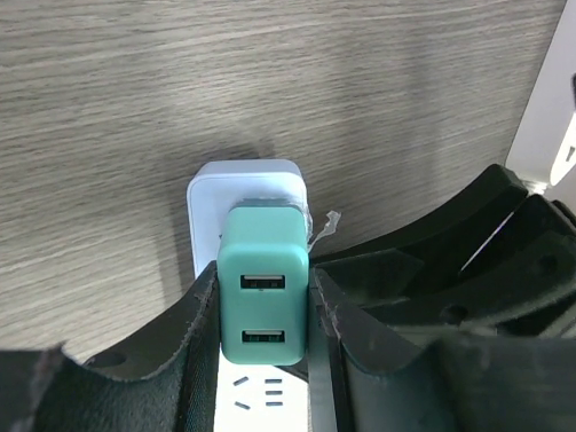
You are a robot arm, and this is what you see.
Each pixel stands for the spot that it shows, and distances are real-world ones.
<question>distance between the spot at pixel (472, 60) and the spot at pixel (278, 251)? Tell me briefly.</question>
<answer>About 190 mm.</answer>
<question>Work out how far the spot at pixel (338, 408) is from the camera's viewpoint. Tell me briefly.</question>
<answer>About 77 mm from the camera.</answer>
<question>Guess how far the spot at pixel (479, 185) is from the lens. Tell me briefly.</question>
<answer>Somewhere near 194 mm.</answer>
